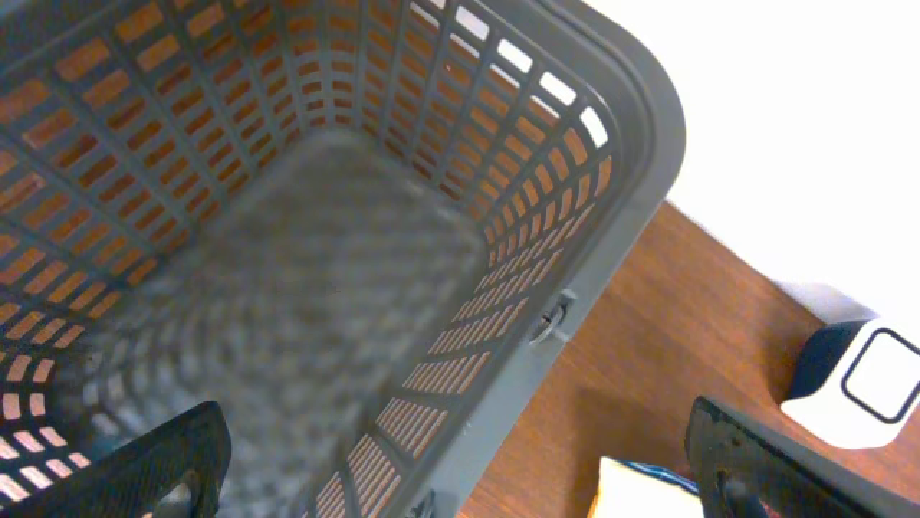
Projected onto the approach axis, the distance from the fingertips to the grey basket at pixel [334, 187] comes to 15.2 in.
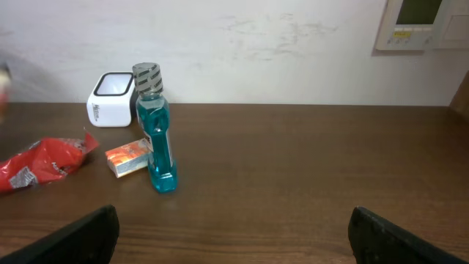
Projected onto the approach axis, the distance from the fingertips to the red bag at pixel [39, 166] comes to 8.5 in.
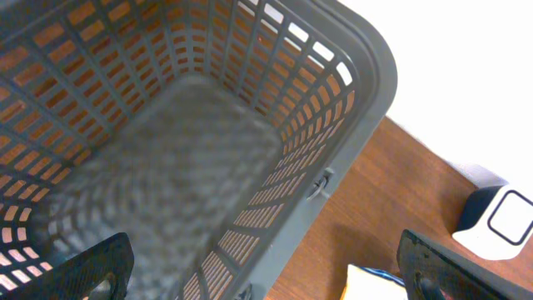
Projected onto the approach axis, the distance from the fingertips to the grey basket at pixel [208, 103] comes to 15.7 in.
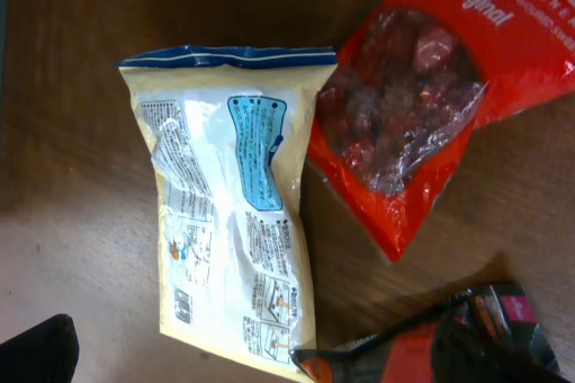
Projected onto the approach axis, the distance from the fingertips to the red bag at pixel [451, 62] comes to 3.5 in.
